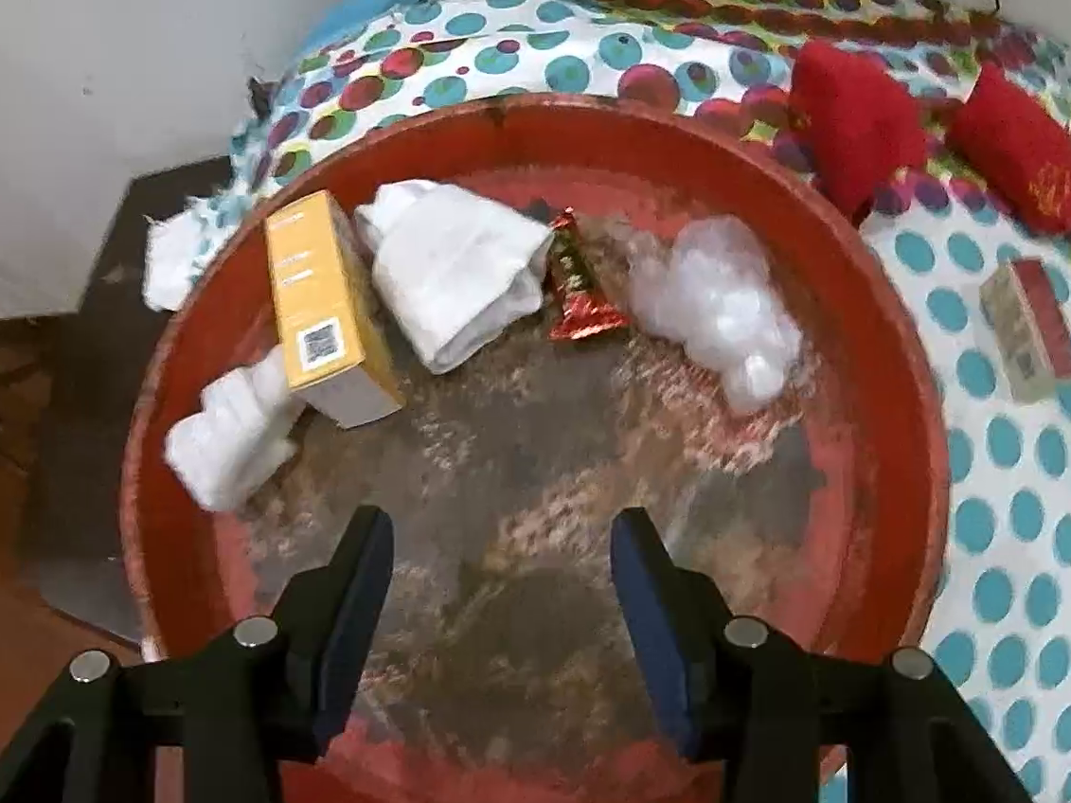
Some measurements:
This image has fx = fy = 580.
<question>Because of the round red tray at (878, 316), which side of the frame is the safe lane, left or right?</question>
<answer>left</answer>
<question>Discarding the one that sits higher in the picture, which of the white sock at (229, 435) or the red foil wrapper is kept?</question>
<answer>the white sock</answer>
<question>To stop the red foil wrapper from being pushed sideways into the white sock at (229, 435), which side of the red foil wrapper should a stopper go on, right or left, as the camera sees it?</question>
<answer>left</answer>
<question>If this picture were rotated 180 degrees, would the white sock at (229, 435) end up to the left or right of the red foil wrapper?</question>
<answer>right</answer>
<question>If an object at the centre and the yellow box at (319, 306) were listed from right to left, would the yellow box at (319, 306) be listed before or after the centre object?</question>
<answer>after</answer>
